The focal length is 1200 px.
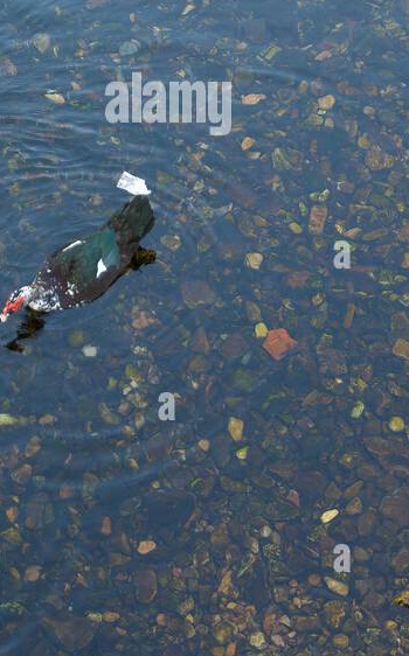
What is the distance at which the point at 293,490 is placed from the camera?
34.4 ft

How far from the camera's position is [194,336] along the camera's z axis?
1137cm

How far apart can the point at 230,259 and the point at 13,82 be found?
11.2 ft

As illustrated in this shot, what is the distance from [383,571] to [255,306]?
276 centimetres

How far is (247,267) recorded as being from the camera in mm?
11730

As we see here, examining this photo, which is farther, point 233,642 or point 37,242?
point 37,242

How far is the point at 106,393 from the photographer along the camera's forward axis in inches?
436

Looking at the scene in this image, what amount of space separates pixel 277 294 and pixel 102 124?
284 cm

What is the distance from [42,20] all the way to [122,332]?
4.37m

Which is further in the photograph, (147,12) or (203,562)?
(147,12)

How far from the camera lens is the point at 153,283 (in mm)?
11708

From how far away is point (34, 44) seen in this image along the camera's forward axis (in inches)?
529

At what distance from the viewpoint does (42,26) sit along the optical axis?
13.6 meters

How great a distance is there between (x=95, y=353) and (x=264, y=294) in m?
1.70

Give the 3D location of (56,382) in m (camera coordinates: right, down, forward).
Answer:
(-1.35, 0.48, 11.16)

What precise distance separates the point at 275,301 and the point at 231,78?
287 centimetres

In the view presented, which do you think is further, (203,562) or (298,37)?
(298,37)

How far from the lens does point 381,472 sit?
414 inches

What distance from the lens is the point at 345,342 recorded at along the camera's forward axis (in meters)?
11.2

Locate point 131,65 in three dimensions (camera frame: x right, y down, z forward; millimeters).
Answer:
(-808, -2901, 13111)

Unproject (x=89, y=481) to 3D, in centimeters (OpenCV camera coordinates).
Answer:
(-99, 130, 1061)
